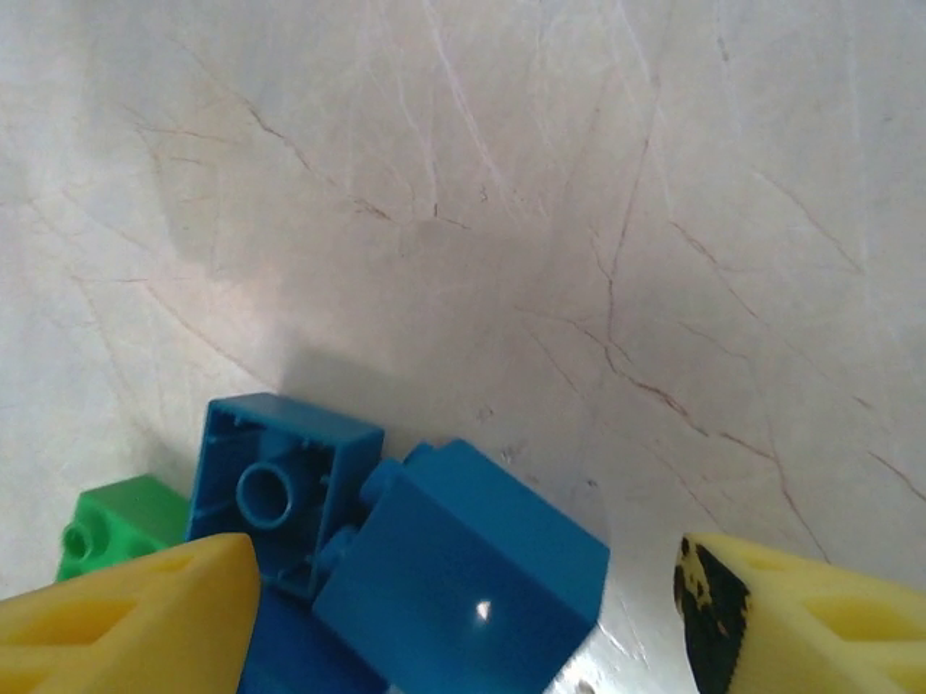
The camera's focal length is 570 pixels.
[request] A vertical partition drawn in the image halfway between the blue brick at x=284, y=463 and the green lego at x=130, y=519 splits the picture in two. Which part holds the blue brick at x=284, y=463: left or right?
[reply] Right
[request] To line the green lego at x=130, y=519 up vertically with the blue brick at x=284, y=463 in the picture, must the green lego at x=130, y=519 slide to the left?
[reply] No
